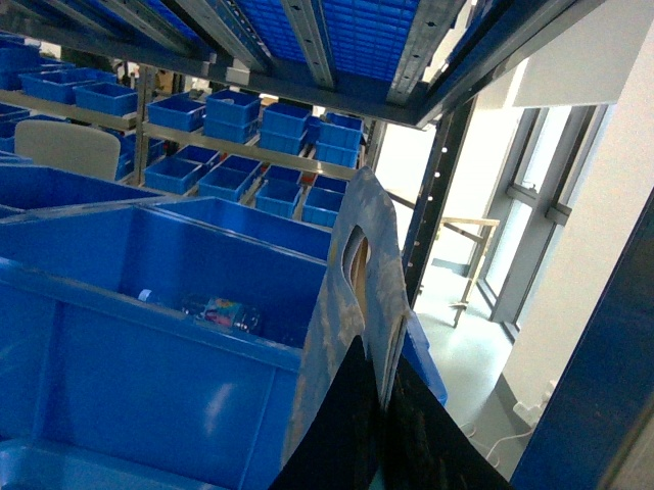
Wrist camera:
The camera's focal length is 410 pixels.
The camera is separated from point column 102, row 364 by 34.5 centimetres.
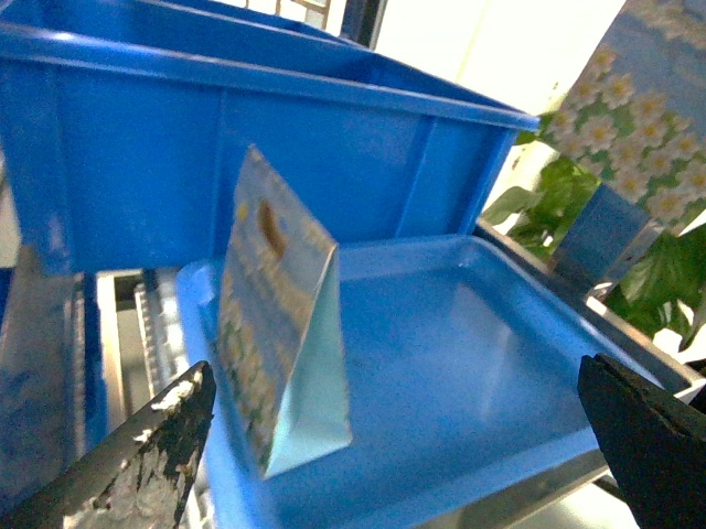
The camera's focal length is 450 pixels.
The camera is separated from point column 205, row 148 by 33.1 centimetres.
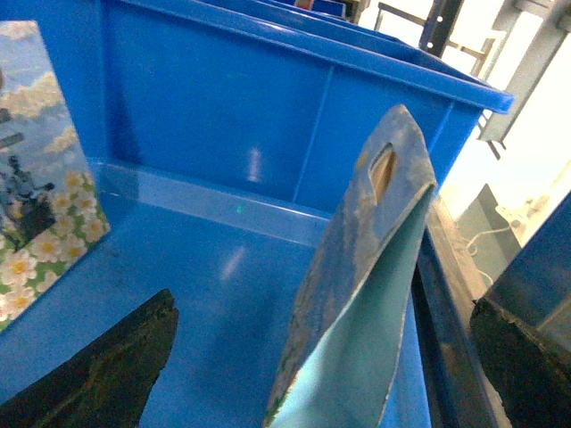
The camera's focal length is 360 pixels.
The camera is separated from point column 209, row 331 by 24.5 centimetres.
